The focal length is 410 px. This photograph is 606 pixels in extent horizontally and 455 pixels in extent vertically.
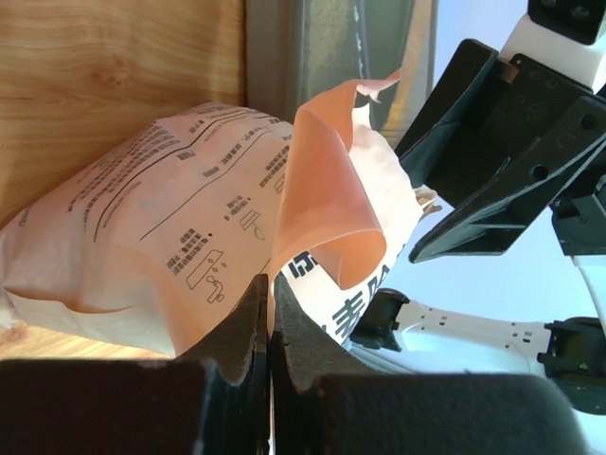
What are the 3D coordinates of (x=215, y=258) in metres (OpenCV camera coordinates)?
(-0.042, 0.015, 0.192)

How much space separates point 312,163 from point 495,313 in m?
0.883

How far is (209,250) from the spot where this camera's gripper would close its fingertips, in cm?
5.6

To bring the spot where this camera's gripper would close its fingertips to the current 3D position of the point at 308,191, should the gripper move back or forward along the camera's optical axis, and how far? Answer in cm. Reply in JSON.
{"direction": "back", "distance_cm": 2.1}

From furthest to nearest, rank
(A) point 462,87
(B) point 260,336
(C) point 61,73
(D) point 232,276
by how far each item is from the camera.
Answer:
1. (A) point 462,87
2. (C) point 61,73
3. (D) point 232,276
4. (B) point 260,336

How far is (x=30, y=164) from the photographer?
214 millimetres

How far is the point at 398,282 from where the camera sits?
98.8 cm

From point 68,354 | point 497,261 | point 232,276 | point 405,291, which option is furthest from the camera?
point 405,291

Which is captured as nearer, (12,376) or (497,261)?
(12,376)

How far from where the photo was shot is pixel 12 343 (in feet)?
0.769

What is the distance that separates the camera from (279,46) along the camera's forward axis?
30.8cm

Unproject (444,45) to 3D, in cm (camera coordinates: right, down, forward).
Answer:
(27.6, -35.9, 82.7)

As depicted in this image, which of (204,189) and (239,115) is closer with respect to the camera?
(204,189)

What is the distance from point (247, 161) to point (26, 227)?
12.1 centimetres

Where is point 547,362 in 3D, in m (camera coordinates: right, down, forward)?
(0.286, 0.159, 0.498)

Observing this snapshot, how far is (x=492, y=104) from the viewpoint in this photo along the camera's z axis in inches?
10.06

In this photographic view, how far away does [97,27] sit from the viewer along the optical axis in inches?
8.84

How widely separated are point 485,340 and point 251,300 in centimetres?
51.9

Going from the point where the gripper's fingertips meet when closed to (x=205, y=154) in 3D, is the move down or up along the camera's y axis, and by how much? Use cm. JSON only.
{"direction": "up", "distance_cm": 6.0}

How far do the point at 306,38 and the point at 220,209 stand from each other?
164mm

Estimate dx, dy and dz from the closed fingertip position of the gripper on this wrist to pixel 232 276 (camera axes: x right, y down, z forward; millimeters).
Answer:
(-21, 4, 42)

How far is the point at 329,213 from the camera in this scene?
0.122 meters

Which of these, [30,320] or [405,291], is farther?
[405,291]

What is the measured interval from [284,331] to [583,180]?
1.015ft

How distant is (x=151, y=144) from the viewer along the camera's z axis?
22.0 centimetres

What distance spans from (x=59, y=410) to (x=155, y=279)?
6.27 inches

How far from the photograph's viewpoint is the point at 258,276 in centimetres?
14.2
